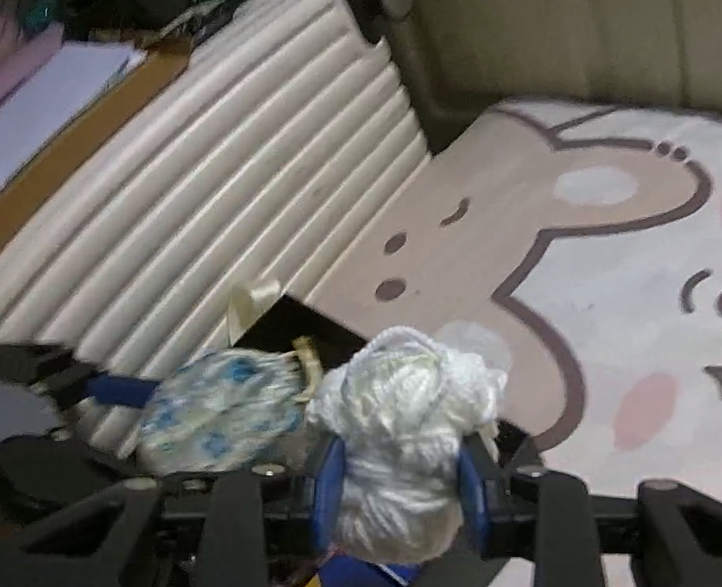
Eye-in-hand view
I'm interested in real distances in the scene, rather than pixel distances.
What is the direct line distance between the spot at (702, 563) and the spot at (619, 20)?
Around 0.482 metres.
How far from the camera would you say the spot at (619, 20) is?
Around 0.422 metres.
what is distance of the spot at (148, 270) to the camera
Around 0.369 metres.
Camera distance of the spot at (702, 563)?
Around 0.058 metres.
Which is nearest the camera out of the spot at (418, 2) and the spot at (582, 131)?
The spot at (582, 131).
